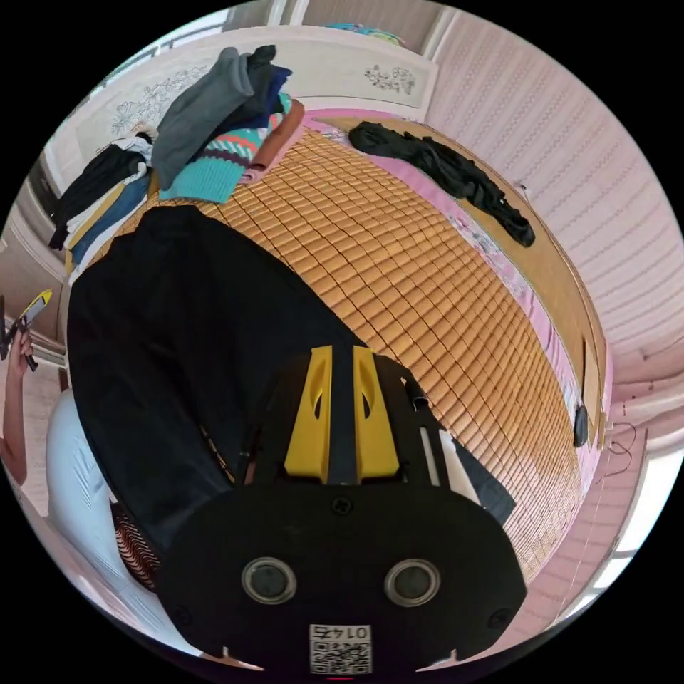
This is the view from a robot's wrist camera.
Which of the two, the spot at (x=435, y=183) or the spot at (x=193, y=229), is further from the camera?
=> spot at (x=435, y=183)
How much more distant from the viewpoint is the spot at (x=504, y=282) than the spot at (x=417, y=333)? [mm] Just the number.
=> 82
Which of the spot at (x=172, y=371) and the spot at (x=443, y=415) is the camera farther from?
=> spot at (x=443, y=415)
How far away from the viewer does the spot at (x=462, y=187) sit? [mm] Just the number.
=> 403
Estimate the real-world distance between the spot at (x=504, y=282) and the spot at (x=172, y=371). [mm] Just the number.
=> 653
